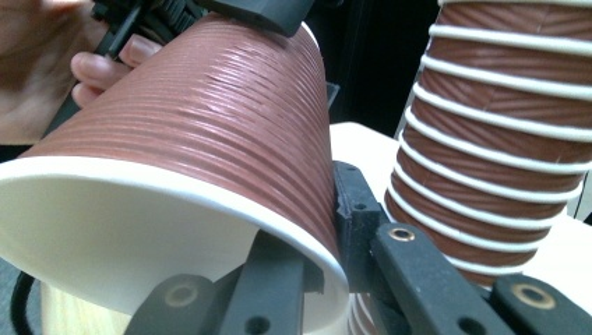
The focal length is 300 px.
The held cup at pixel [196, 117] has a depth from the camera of 3 inches.
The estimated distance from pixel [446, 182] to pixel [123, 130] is 5 inches.
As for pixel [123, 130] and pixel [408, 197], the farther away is pixel [408, 197].
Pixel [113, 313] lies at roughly 9 inches from the camera.
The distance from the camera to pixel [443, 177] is 6 inches.
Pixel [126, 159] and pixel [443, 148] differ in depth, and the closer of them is pixel [126, 159].
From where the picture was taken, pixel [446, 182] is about 6 inches away.
